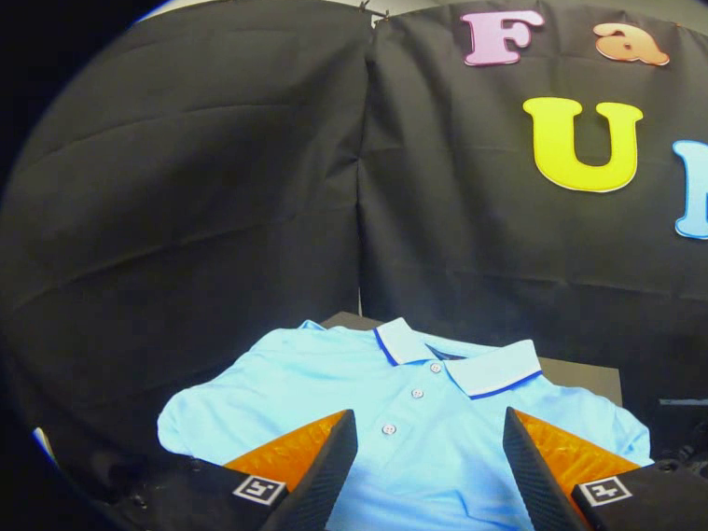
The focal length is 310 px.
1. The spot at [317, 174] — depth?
about 0.788m
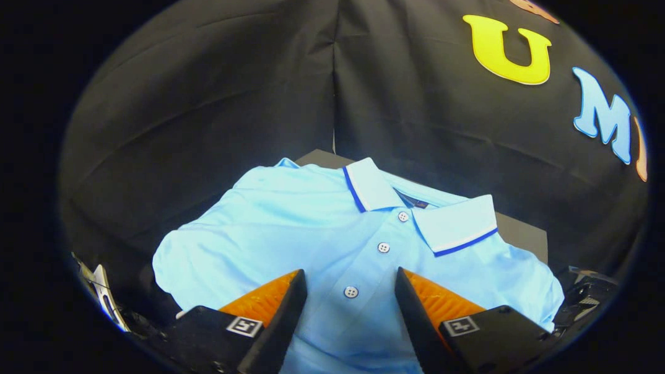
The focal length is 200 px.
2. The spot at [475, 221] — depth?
about 0.154m
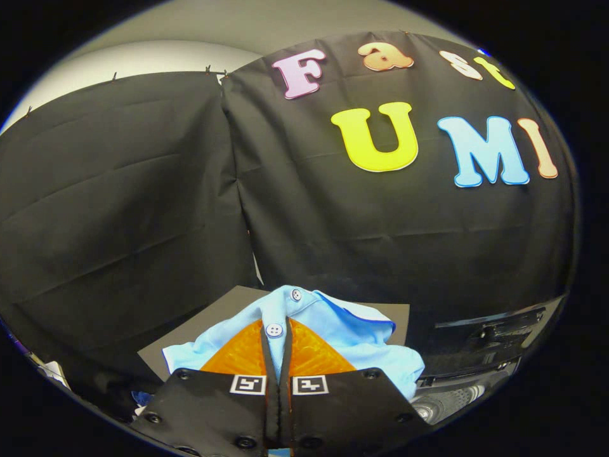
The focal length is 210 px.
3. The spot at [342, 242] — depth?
about 0.828m
